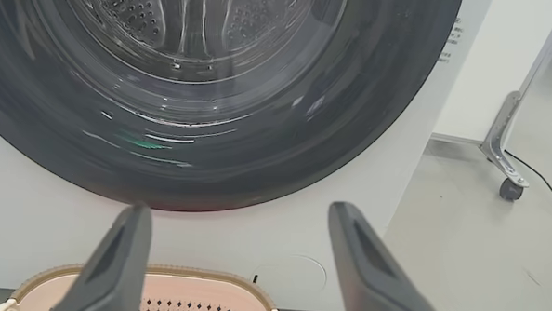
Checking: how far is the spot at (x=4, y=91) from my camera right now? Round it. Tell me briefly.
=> Depth: 0.42 m.
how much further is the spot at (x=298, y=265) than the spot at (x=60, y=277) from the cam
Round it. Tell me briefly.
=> 0.17 m.
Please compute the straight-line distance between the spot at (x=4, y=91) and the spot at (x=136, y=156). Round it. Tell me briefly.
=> roughly 0.14 m
